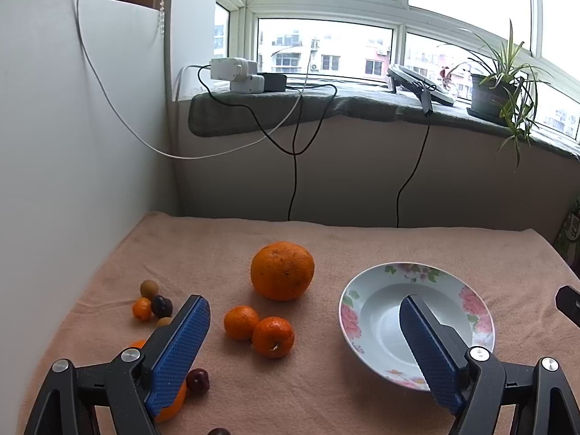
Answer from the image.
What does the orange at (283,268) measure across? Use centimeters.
about 7.0 cm

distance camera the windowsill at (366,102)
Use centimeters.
about 48.5 cm

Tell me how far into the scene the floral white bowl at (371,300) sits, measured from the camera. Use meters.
about 0.299 m

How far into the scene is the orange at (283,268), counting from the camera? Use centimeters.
about 29.3 cm

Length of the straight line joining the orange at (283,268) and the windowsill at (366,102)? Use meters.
about 0.369 m

